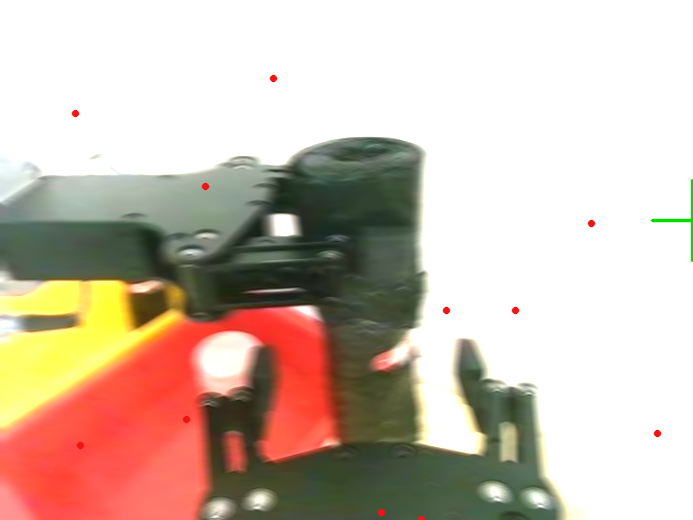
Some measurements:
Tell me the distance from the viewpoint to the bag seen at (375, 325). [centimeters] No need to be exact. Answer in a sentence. The camera depth at the bag seen at (375, 325) is 16 cm.
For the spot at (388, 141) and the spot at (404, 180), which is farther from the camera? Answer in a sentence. When the spot at (388, 141) and the spot at (404, 180) are compared by camera distance, the farther is the spot at (388, 141).
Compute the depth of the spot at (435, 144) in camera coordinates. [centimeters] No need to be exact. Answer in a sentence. The distance between the lens and the spot at (435, 144) is 26 cm.
